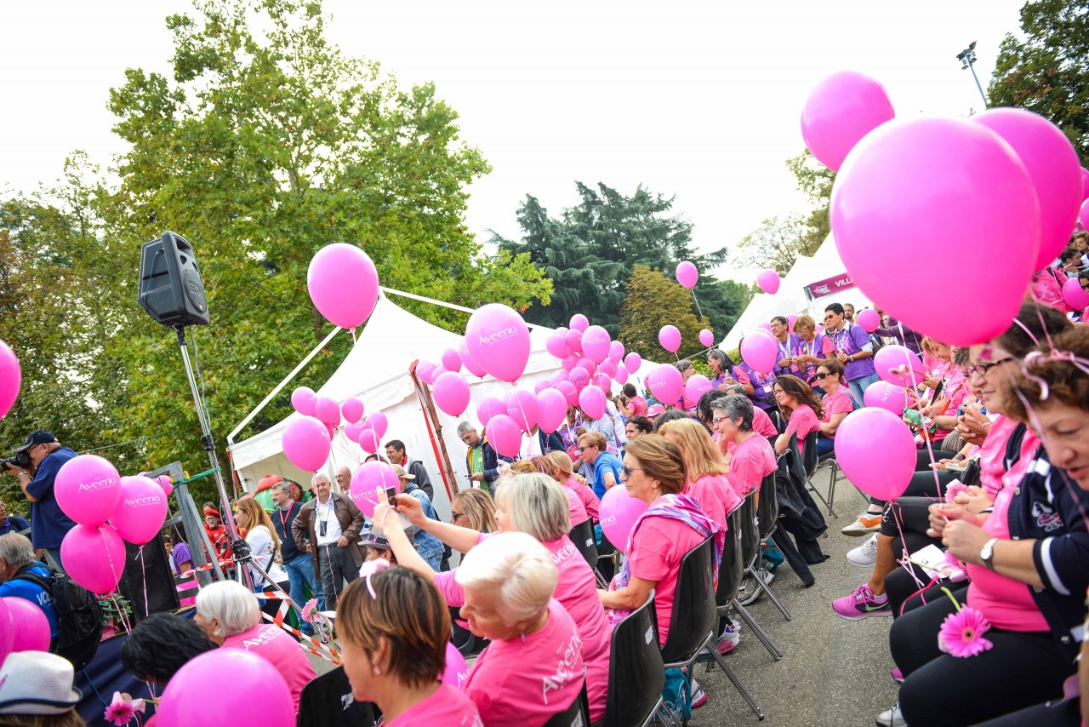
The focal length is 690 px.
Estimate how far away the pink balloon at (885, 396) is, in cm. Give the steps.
Opposite edges: (864, 392), (906, 404)
Physical size ≈ 32.9 cm
Size in the image = √((906 − 864)² + (404 − 392)²) = 44 px
Depth = focal length × physical size / size in the image = 690 × 32.9 / 44 = 515.9 cm
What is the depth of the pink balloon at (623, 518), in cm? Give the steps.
Opposite edges: (639, 499), (613, 546)
Physical size ≈ 28.6 cm
Size in the image = √((639 − 613)² + (546 − 499)²) = 54 px
Depth = focal length × physical size / size in the image = 690 × 28.6 / 54 = 365.4 cm
